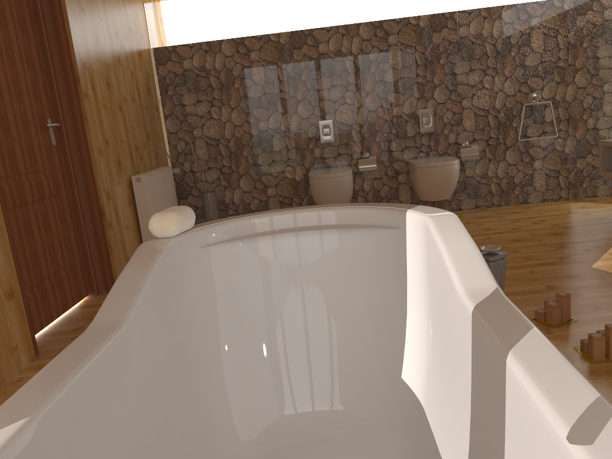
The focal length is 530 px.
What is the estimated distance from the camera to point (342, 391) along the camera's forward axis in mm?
1650

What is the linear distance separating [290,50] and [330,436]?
3699 mm

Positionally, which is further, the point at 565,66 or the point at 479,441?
the point at 565,66

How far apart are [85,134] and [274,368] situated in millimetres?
2304

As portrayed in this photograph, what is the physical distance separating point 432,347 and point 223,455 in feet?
2.12

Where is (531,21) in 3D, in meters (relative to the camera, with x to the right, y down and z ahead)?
(1.89, -1.74, 4.45)

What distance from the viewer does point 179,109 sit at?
4.72 meters

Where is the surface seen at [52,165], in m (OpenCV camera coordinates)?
(-1.50, -0.38, 3.13)

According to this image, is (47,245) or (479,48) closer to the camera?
(47,245)

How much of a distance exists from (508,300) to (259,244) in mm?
860

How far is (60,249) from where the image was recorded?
3.13 metres

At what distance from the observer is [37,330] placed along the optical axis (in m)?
2.81

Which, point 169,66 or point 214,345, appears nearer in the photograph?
point 214,345

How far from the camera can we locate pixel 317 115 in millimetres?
4681

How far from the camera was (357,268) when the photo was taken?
1.67 metres

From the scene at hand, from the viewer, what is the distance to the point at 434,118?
183 inches

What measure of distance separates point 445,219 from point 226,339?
0.75 metres

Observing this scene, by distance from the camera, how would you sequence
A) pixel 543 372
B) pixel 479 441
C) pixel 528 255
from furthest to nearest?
pixel 528 255, pixel 479 441, pixel 543 372

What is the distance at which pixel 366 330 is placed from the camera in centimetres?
165

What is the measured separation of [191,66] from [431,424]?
4.04 m

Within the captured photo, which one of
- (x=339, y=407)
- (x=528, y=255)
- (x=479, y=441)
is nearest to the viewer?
(x=479, y=441)

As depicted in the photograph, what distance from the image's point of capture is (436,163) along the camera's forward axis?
13.9 feet

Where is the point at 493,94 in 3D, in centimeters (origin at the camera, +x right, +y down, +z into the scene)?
(162, -116, 458)
